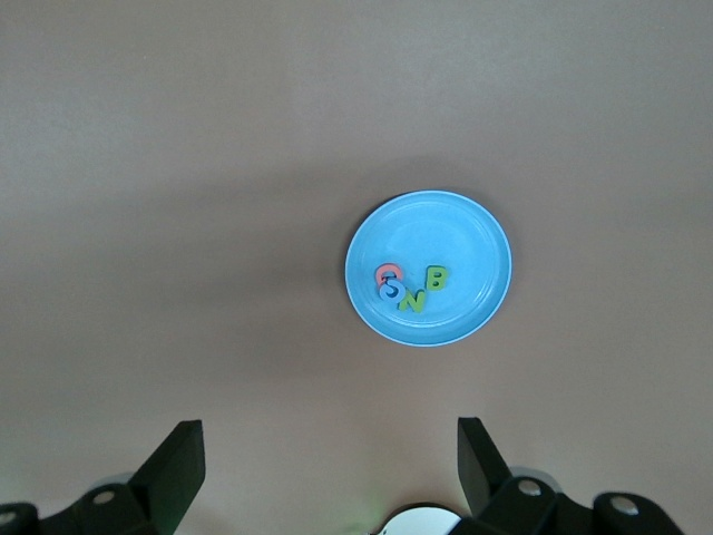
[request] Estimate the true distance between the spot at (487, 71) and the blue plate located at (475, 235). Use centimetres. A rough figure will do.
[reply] Around 18 cm.
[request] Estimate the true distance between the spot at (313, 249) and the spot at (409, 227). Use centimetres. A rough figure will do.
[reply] Around 12 cm.
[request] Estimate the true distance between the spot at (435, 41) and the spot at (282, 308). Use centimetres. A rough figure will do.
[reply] Around 36 cm.
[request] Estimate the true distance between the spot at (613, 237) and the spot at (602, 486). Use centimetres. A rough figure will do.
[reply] Around 39 cm.
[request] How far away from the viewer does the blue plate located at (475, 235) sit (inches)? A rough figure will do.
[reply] Around 20 in.
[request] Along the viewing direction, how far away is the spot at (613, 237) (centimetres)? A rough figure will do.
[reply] Around 52 cm.
